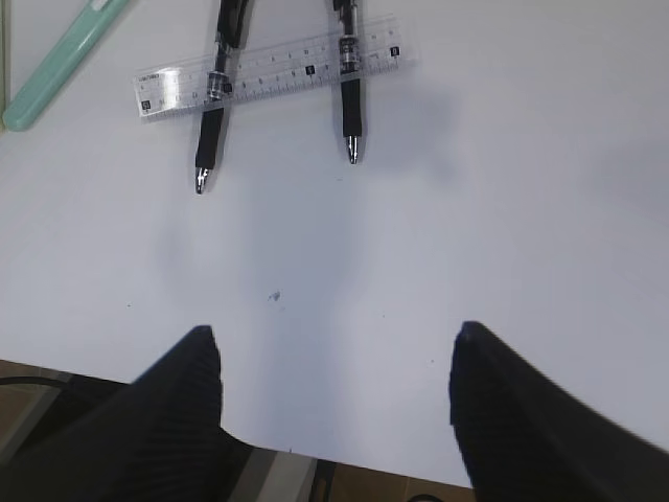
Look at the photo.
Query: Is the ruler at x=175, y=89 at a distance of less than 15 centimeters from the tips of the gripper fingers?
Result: No.
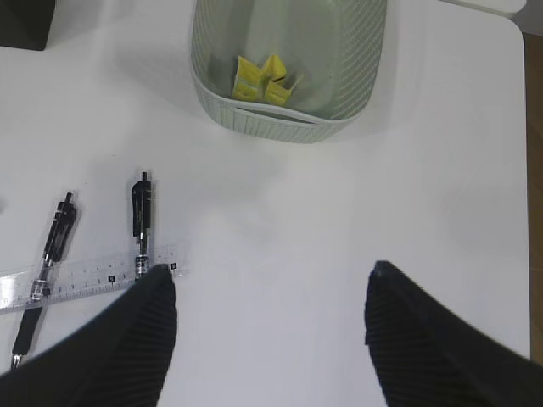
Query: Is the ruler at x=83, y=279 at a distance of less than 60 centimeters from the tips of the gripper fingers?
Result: Yes.
